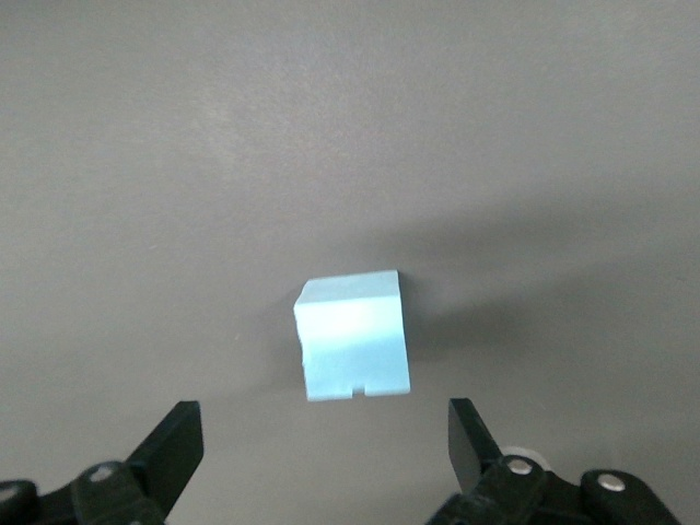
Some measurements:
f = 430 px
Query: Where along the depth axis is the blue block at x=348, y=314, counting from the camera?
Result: 23.1 cm
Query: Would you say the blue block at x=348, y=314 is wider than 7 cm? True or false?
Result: false
